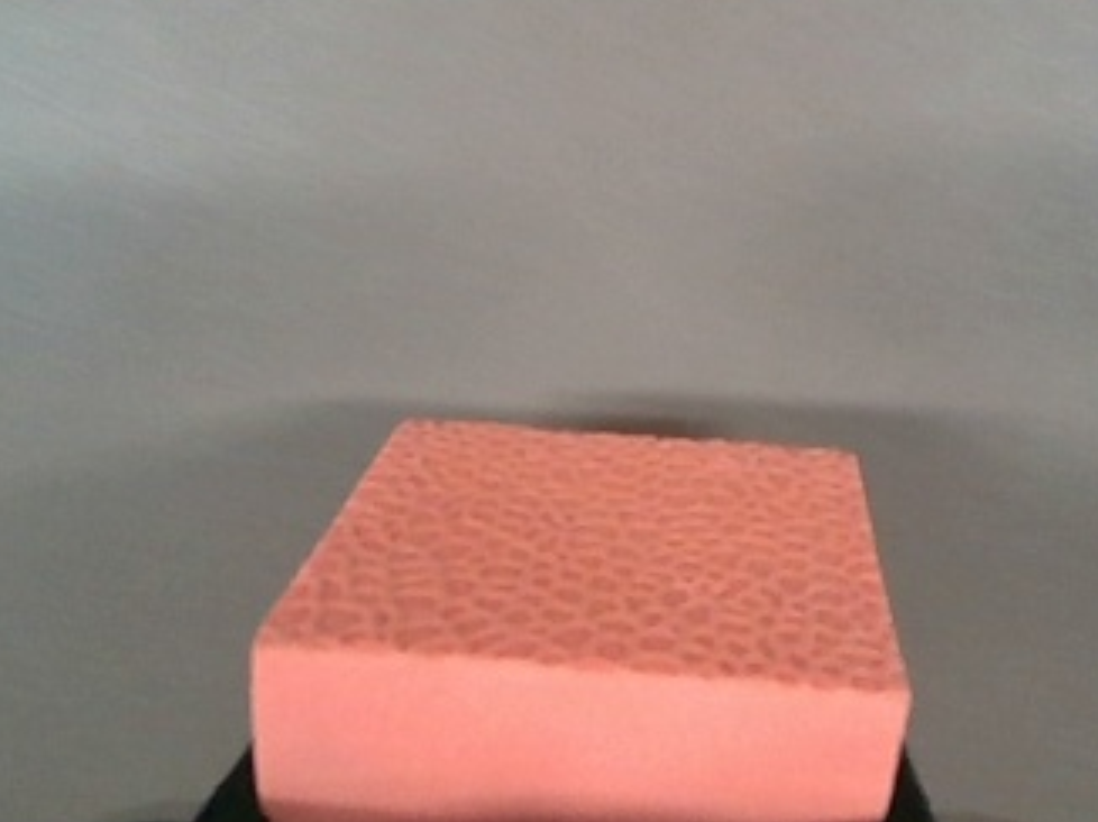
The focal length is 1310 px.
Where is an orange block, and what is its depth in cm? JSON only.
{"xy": [580, 685], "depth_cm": 11.7}
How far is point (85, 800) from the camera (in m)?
0.220
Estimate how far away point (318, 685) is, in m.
0.118
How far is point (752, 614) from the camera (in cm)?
13.0
